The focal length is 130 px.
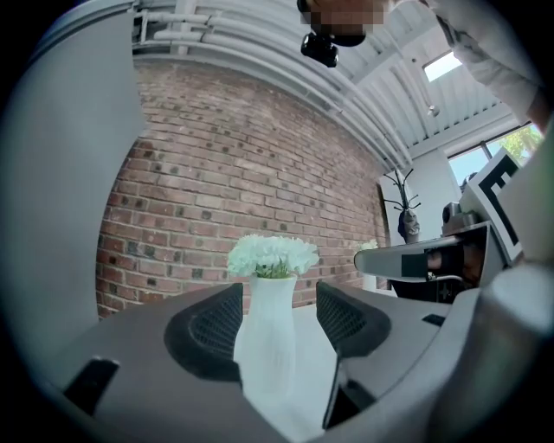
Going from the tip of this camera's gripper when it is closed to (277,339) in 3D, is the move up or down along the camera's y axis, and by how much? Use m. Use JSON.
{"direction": "down", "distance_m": 0.125}

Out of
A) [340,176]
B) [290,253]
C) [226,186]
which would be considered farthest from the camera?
[340,176]

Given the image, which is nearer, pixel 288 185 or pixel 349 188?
pixel 288 185

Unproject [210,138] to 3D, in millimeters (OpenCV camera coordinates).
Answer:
(-347, -425, 572)

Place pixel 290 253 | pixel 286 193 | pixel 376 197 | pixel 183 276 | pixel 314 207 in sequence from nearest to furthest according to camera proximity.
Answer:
pixel 290 253 < pixel 183 276 < pixel 286 193 < pixel 314 207 < pixel 376 197

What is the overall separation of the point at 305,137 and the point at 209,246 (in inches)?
39.62

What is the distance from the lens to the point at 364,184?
4.009 feet

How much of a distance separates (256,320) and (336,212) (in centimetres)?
87.3

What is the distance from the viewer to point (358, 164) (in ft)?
4.160

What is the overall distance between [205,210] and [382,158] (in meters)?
2.703

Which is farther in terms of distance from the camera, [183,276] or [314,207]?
[314,207]

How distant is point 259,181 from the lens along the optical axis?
25.65 inches

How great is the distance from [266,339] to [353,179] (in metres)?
1.346

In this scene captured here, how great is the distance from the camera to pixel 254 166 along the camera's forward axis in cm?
65.6

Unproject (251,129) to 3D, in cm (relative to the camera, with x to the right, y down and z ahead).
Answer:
(-16.1, -56.1, 70.1)

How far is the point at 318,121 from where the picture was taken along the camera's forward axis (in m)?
1.105

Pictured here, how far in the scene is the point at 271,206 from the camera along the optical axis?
655mm

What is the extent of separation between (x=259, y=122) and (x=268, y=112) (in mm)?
180

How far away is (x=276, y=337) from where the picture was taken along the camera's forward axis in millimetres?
155

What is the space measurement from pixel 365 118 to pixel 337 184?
112.5cm

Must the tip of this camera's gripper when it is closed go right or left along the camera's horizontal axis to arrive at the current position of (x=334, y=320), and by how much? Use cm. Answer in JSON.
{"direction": "right", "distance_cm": 2.8}

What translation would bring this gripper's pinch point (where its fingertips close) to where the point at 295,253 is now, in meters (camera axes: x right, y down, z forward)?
(0.015, -0.011, 0.051)

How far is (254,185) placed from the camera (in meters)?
0.635

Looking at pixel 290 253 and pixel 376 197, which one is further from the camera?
pixel 376 197

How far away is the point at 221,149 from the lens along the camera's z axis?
1.933 feet

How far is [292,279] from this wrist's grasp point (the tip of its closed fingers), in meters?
0.070

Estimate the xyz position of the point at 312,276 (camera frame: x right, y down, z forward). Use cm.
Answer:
(19.6, 31.3, 68.1)
